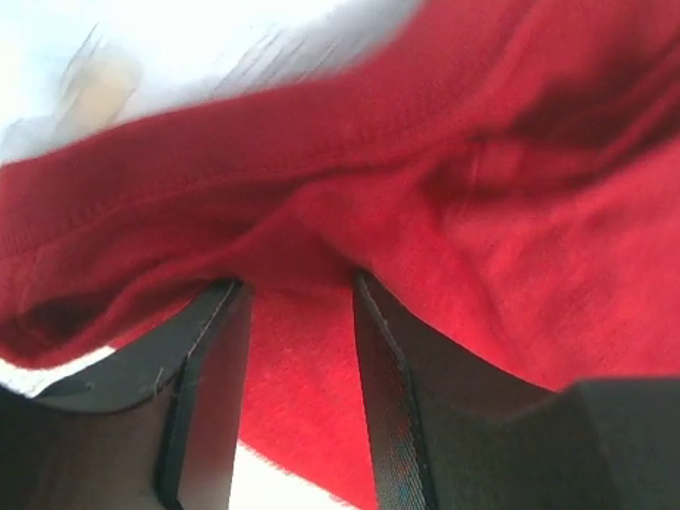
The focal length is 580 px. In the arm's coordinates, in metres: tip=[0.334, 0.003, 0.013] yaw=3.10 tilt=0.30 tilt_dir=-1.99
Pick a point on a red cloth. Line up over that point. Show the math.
Red cloth: at (551, 165)
Spot straight below the gripper: (297, 280)
Error right in the image ≈ 0.058 m
Error up in the image ≈ 0.034 m
Image right, in the arm's axes = (cos(yaw), sin(yaw)) = (cos(3.10), sin(3.10)) = (-0.999, 0.042)
Image up, in the arm's axes = (-sin(yaw), cos(yaw)) = (-0.042, -0.999)
Move = error right × image right + error up × image up = 0.058 × (-0.999, 0.042) + 0.034 × (-0.042, -0.999) = (-0.059, -0.032) m
Target = tip + move = (0.334, 0.003) + (-0.059, -0.032) = (0.275, -0.029) m
Length of the move = √((-0.059)² + (-0.032)²) = 0.067 m
Already lined up (within 0.02 m)? 0.067 ≥ 0.02, so no
